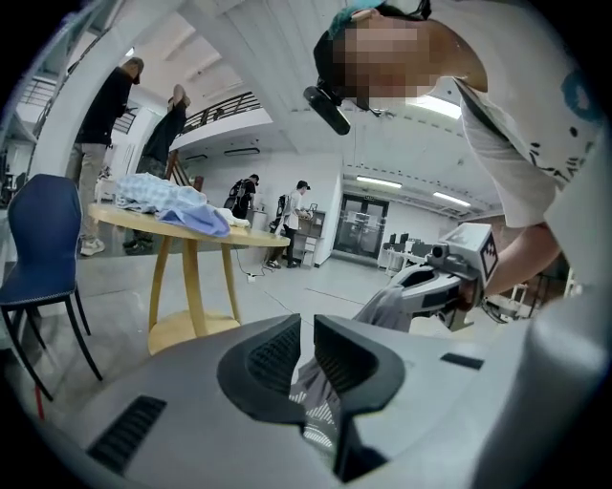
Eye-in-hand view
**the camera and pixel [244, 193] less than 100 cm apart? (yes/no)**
no

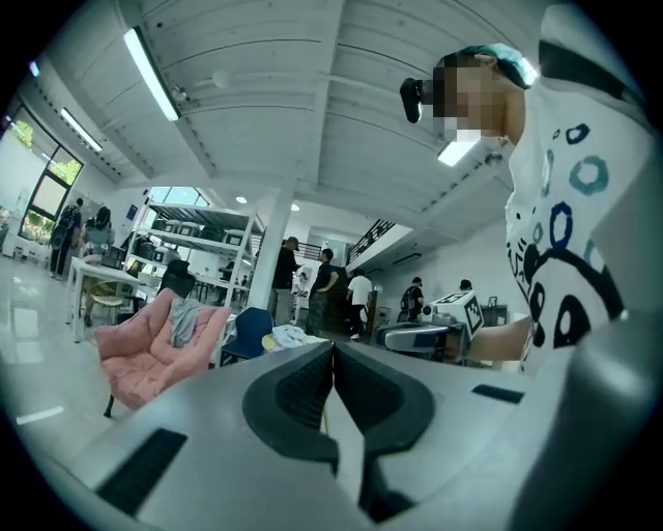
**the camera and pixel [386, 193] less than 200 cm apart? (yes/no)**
no

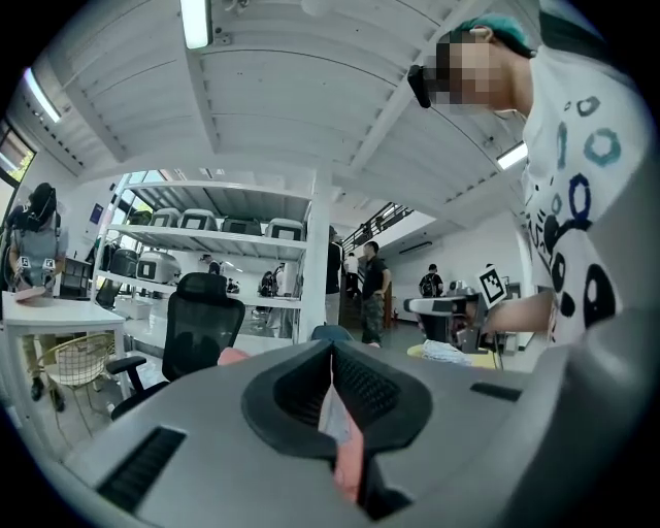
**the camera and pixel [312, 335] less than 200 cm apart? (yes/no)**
yes

